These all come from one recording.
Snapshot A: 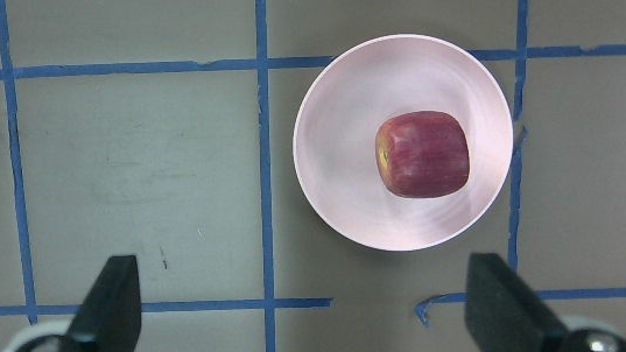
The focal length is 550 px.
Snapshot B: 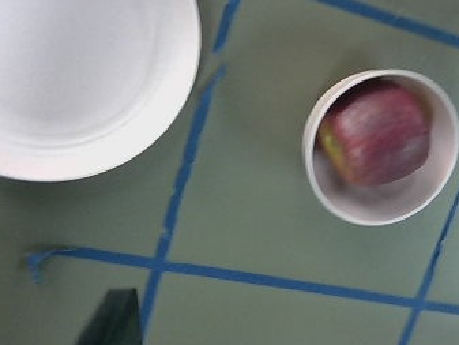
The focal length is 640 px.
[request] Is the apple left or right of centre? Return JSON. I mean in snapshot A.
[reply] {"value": "right"}
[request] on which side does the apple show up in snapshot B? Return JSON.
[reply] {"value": "right"}
